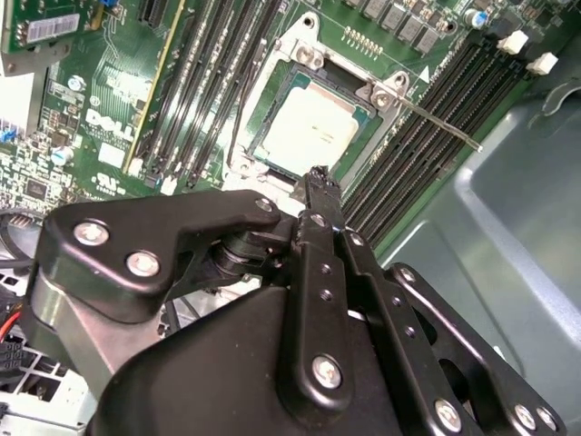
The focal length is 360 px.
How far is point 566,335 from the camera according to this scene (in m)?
0.129

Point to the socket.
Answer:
(436, 119)

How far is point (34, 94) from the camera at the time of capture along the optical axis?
183 mm

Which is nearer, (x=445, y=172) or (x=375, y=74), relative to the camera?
(x=375, y=74)

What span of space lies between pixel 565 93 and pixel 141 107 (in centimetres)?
21.4

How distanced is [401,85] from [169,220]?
152 mm

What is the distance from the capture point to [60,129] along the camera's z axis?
201 mm

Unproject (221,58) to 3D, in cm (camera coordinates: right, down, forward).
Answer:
(-3.4, -7.9, 18.0)

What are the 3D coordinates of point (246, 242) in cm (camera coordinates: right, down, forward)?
(-1.3, 0.8, 10.9)

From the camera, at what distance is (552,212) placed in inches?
6.20

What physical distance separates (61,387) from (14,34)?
0.213 meters

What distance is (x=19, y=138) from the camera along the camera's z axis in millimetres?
203

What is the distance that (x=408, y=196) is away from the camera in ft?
0.738

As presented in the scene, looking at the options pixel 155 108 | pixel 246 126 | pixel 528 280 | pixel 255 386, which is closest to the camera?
pixel 255 386

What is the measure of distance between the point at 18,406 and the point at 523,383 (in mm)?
266

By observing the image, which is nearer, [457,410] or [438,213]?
[457,410]

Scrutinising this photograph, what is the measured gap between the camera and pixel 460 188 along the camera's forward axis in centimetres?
21.2

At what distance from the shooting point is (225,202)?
0.105 meters
